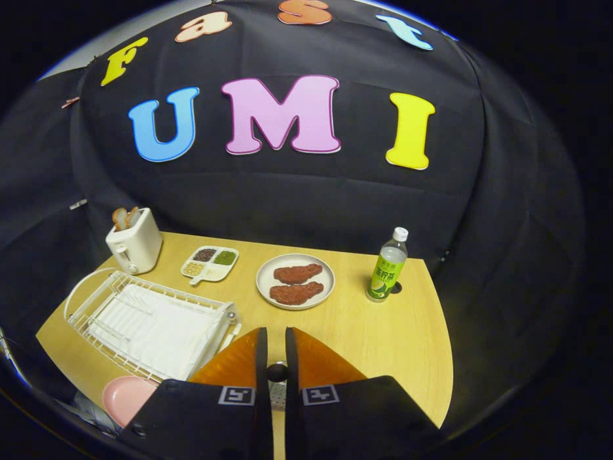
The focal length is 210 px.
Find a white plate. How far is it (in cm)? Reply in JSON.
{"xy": [289, 259], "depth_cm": 59.3}
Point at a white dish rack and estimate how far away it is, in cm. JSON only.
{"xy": [155, 326], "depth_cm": 40.2}
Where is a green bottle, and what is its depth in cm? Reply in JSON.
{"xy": [393, 249], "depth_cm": 38.4}
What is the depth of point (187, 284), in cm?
54.4
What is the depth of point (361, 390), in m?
0.061
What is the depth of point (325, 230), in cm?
73.8
